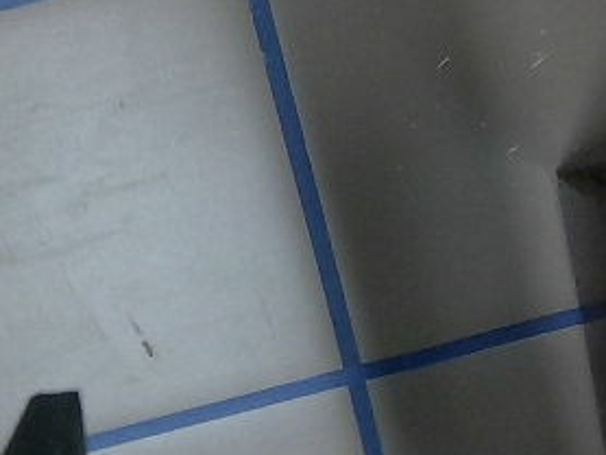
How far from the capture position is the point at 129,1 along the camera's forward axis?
48.2 cm

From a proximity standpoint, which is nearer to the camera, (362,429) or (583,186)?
(583,186)

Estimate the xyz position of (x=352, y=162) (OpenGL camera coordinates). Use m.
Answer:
(0.025, 0.033, -0.507)

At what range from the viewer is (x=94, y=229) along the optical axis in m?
0.506

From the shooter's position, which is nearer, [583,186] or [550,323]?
[583,186]

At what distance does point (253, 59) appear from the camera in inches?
19.38

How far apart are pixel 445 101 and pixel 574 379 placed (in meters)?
0.164

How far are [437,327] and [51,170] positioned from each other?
213 millimetres

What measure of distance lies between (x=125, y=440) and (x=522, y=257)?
227 mm

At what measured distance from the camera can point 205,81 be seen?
0.493m

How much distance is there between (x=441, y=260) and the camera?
0.521m

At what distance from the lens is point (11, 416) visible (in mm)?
525

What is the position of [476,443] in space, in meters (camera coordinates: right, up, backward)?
(0.091, -0.114, -0.545)

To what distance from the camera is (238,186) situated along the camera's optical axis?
1.660 feet

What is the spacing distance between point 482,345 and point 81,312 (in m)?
0.208

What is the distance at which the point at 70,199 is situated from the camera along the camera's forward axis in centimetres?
50.2

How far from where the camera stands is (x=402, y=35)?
0.495 m

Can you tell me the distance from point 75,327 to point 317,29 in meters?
0.195

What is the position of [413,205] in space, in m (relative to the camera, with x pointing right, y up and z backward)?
(0.056, 0.011, -0.514)

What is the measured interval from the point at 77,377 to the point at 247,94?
6.71 inches
